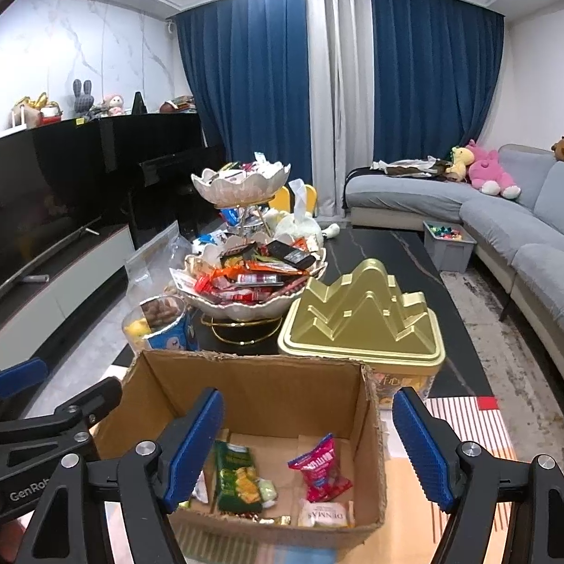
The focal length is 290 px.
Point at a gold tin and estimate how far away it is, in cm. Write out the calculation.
Location: (359, 317)
Edge pixels: (303, 291), (441, 366)
Apparent size = sqrt((441 - 303)^2 + (366 - 291)^2) = 157 px
Physical size: about 18.9 cm
Depth = focal length * physical size / apparent size = 290 * 18.9 / 157 = 34.9 cm
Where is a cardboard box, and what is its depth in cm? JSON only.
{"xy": [284, 403], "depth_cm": 29.2}
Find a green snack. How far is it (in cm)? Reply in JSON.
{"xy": [238, 494], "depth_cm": 24.7}
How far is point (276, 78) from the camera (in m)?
1.823
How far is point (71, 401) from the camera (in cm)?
10.2
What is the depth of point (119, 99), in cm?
127.6
